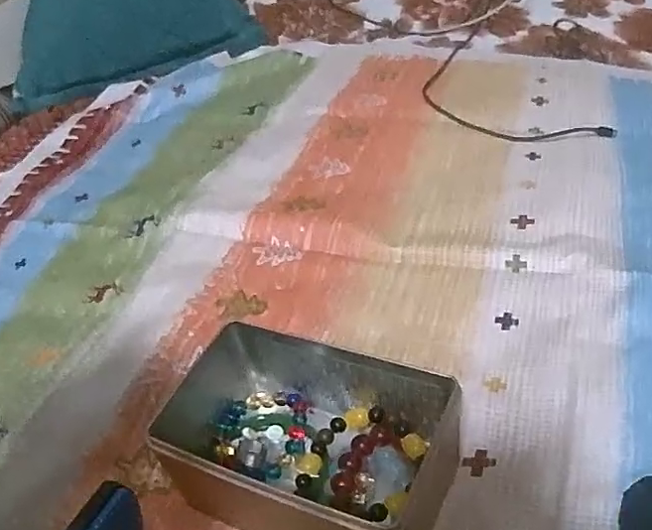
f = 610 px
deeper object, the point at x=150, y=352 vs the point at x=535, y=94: the point at x=535, y=94
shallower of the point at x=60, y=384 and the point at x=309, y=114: the point at x=60, y=384
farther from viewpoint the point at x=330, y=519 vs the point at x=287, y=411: the point at x=287, y=411
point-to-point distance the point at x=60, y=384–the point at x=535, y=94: 22.5 inches
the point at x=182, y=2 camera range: 36.2 inches
